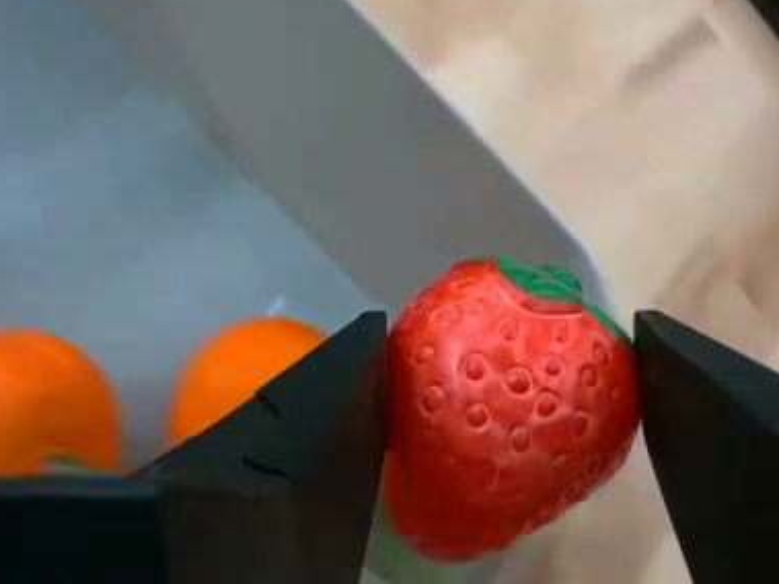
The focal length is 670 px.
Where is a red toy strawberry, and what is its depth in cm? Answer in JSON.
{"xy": [512, 375], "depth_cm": 9.2}
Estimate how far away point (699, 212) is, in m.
0.287
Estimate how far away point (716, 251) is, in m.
0.283
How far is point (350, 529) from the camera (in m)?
0.076
